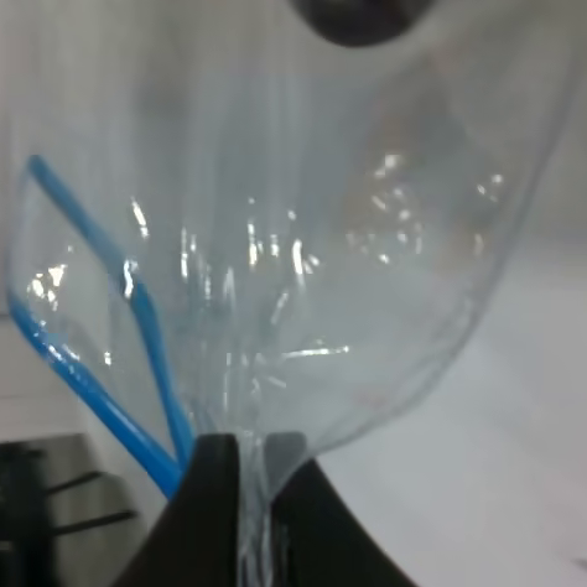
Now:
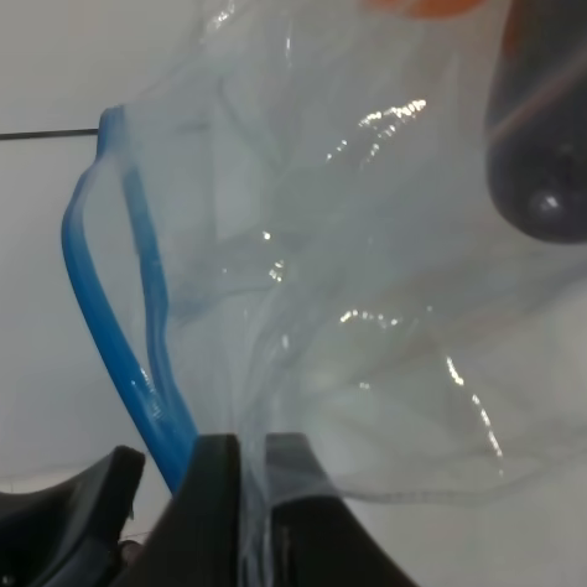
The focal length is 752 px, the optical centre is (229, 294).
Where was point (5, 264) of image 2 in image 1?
out of view
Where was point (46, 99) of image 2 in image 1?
out of view
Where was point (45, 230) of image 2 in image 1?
out of view
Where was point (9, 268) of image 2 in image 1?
out of view
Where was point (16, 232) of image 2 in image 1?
out of view
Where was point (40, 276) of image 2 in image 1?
out of view
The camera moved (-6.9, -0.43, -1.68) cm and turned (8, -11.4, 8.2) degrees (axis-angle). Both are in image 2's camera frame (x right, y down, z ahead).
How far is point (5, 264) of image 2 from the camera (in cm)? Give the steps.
Match in image 1: out of view, so can't triangulate
Depth by eye ~ 67.3 cm
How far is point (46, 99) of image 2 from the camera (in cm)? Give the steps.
Match in image 1: out of view, so can't triangulate
Depth by eye ~ 63.1 cm
